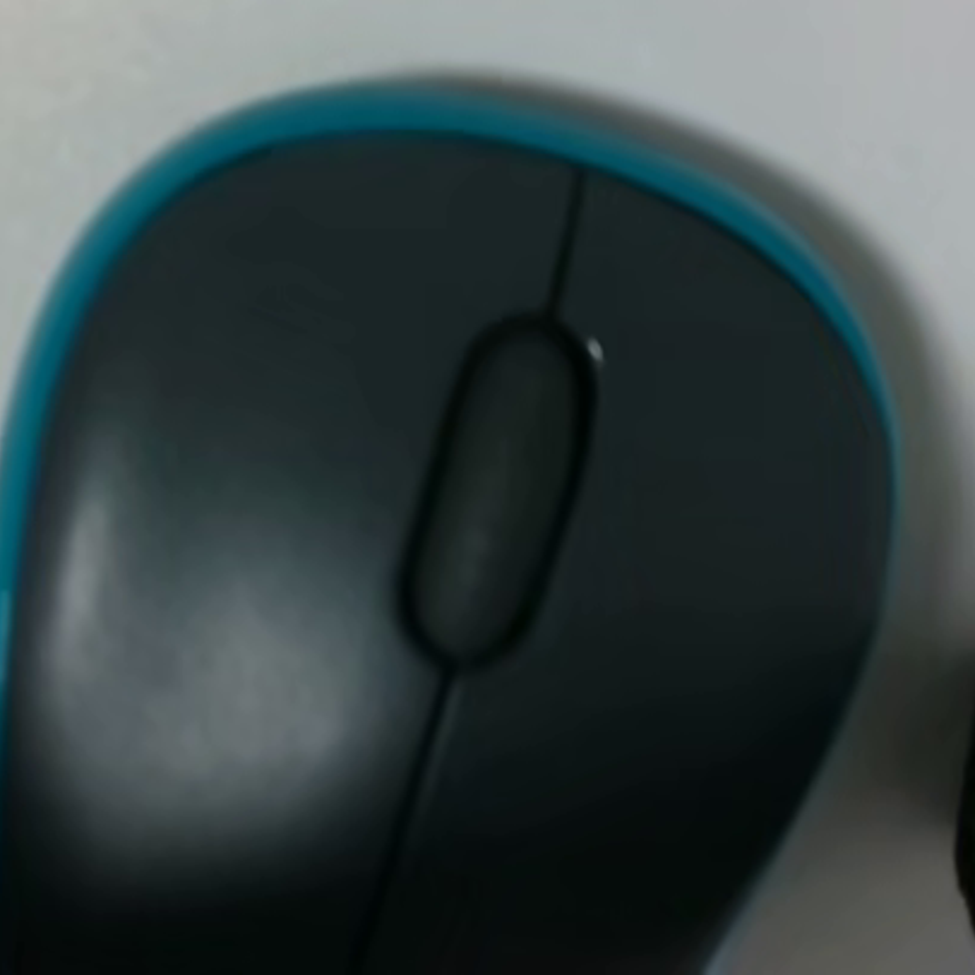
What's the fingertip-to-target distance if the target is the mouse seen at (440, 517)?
I'd put it at 41 millimetres.
